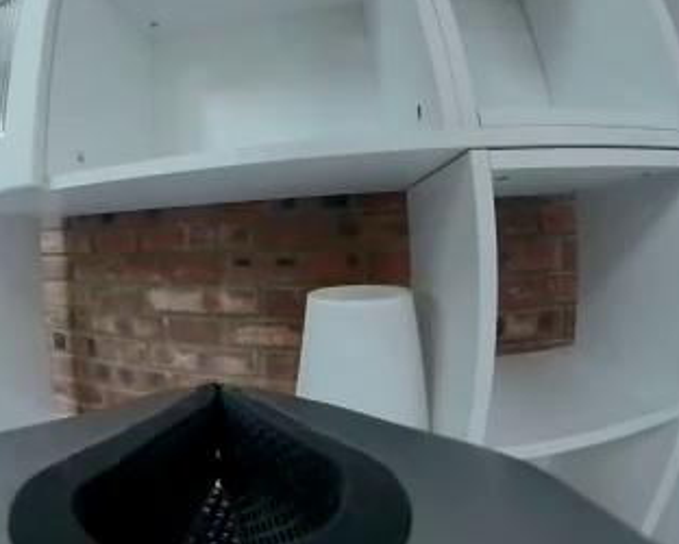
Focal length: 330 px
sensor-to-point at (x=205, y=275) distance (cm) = 56.3
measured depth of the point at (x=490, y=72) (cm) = 47.8
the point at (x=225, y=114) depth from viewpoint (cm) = 46.9
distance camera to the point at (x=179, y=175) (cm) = 26.2
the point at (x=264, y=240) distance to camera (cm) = 55.9
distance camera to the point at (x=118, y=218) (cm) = 54.6
